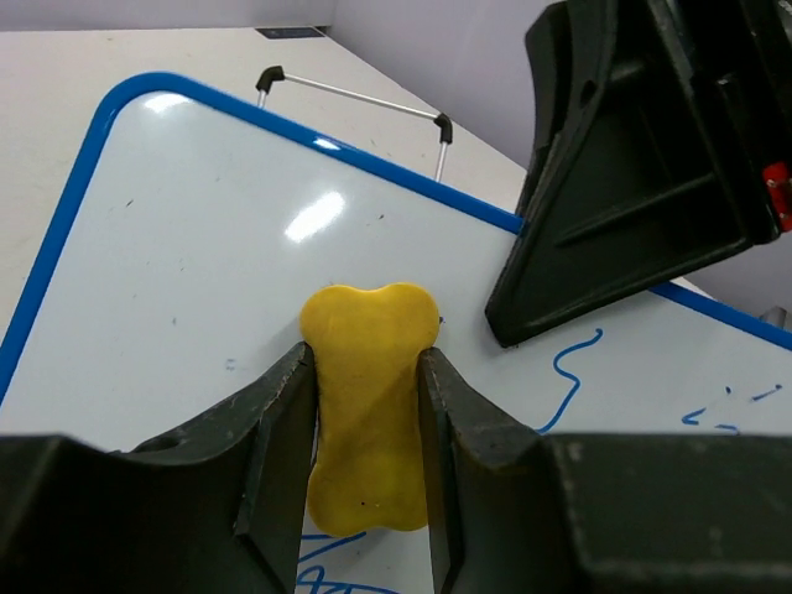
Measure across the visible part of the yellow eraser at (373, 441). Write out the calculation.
Actual span ≈ 6.6 cm
Edges: (368, 291), (377, 524)
Span in the image = √((377 − 368)² + (524 − 291)²) = 233 px
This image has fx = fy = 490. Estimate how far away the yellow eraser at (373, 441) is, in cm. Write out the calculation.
Depth = focal length × actual span / span in the image = 490 × 6.6 / 233 = 13.9 cm
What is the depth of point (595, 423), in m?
0.17
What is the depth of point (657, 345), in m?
0.17
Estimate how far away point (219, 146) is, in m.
0.15
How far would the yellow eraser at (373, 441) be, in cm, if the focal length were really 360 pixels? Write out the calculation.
Depth = focal length × actual span / span in the image = 360 × 6.6 / 233 = 10.2 cm
